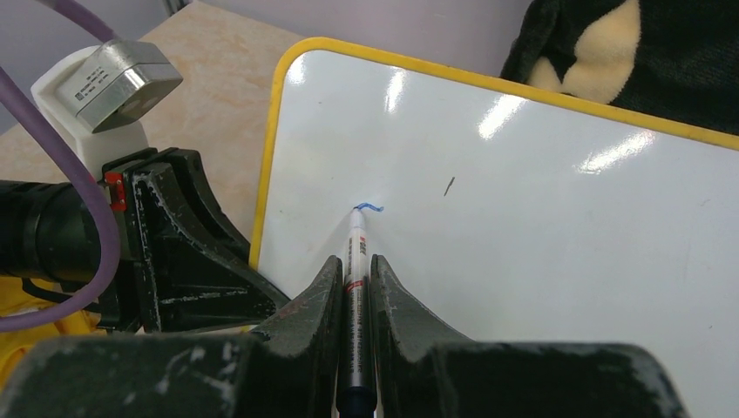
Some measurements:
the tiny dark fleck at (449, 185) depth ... 200 millimetres.
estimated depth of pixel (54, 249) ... 194 millimetres.
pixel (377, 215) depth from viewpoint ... 212 millimetres.
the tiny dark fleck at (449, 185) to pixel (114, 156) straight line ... 177 millimetres.
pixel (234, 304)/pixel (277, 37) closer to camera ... Pixel (234, 304).
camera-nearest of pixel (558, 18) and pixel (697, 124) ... Pixel (697, 124).
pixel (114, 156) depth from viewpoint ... 196 millimetres.
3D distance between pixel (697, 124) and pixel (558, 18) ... 117 millimetres.
